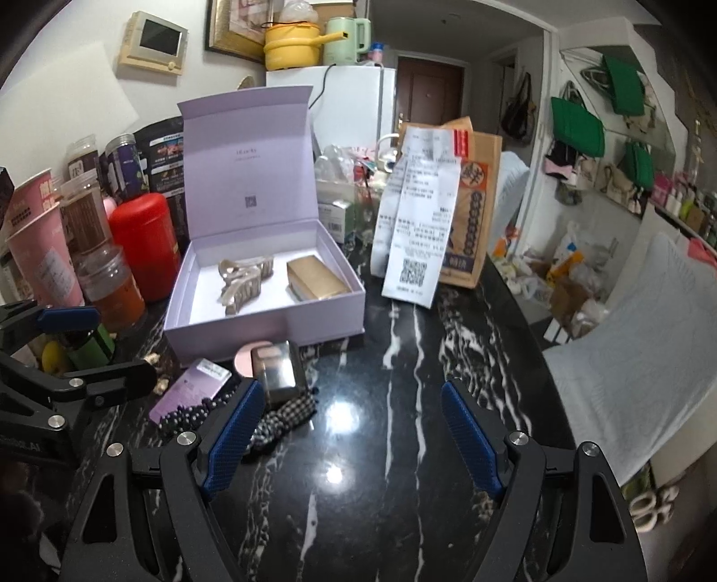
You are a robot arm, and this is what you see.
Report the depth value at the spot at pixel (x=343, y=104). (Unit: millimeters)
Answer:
843 millimeters
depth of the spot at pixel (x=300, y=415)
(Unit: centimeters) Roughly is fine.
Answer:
23 centimeters
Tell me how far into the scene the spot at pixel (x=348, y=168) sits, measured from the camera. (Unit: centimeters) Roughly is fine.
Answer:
53 centimeters
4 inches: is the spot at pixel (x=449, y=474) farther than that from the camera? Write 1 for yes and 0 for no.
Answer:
1
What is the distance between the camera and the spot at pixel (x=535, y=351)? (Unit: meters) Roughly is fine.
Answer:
0.31 meters
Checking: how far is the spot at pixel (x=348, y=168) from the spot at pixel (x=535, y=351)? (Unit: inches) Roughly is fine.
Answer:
19 inches
